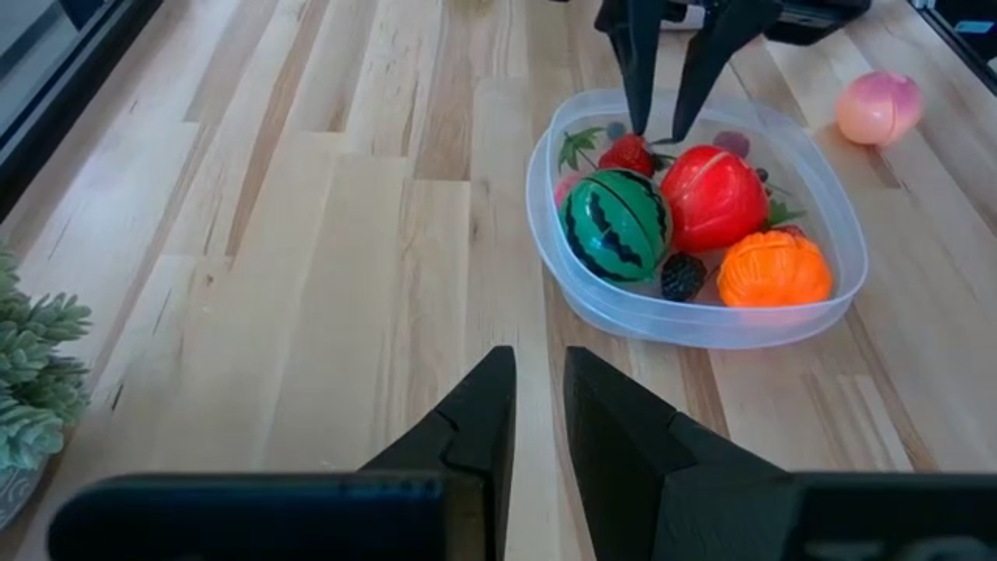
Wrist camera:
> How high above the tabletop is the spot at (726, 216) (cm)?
5.5 cm
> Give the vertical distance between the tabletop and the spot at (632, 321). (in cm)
2.1 cm
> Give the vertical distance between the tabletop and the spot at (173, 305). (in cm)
0.0 cm
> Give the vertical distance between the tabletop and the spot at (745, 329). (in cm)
2.8 cm
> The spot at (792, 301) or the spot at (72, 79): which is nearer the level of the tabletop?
The spot at (72, 79)
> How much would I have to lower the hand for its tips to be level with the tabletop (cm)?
13.8 cm
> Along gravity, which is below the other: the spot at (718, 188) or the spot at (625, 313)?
The spot at (625, 313)
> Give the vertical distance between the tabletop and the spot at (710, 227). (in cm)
4.9 cm
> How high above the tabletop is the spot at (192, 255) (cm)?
0.0 cm
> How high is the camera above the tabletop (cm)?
23.9 cm
